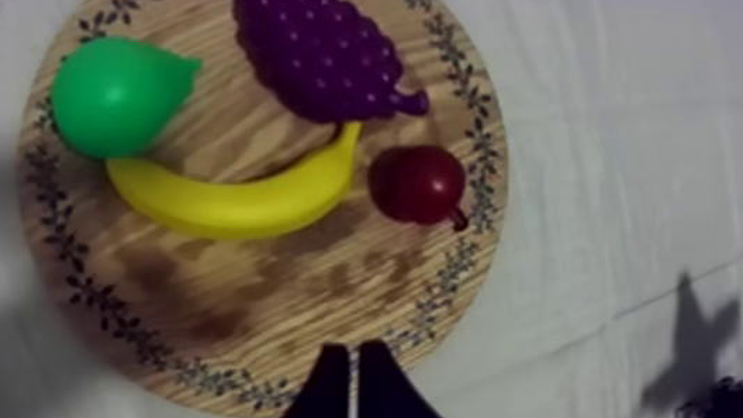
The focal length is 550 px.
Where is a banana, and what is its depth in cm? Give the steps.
Pixel: (249, 211)
Opposite edges: (133, 206), (351, 173)
Apparent span = sqrt((351 - 133)**2 + (206 - 173)**2) = 220 px
Physical span ~ 13.1 cm
Depth = focal length * physical span / apparent span = 550 * 13.1 / 220 = 32.8 cm
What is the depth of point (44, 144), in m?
0.290
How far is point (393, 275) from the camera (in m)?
0.366
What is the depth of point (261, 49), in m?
0.305
